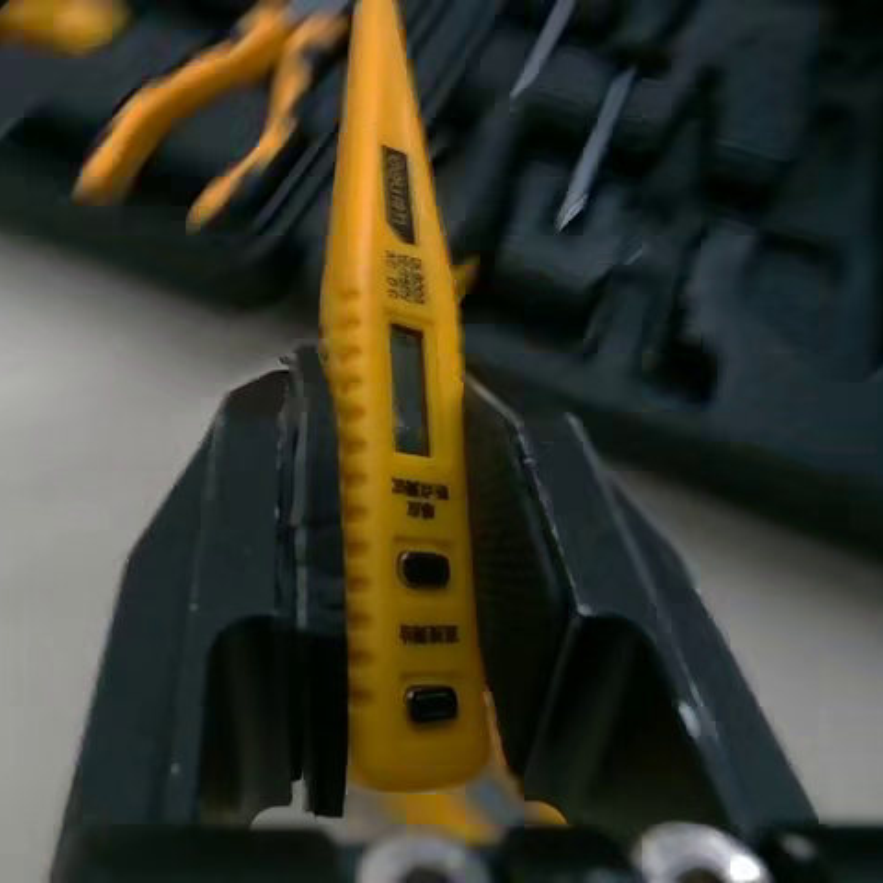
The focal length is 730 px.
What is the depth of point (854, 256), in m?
0.20
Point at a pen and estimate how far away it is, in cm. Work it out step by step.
Pixel: (385, 403)
Opposite edges: (332, 399), (465, 391)
Span in pixels = sqrt((465 - 332)**2 + (399 - 391)**2) = 133 px
Physical span ~ 1.6 cm
Distance from the camera = focal length * physical span / span in pixels = 730 * 1.6 / 133 = 8.8 cm
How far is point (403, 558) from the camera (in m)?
0.07
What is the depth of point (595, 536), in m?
0.06
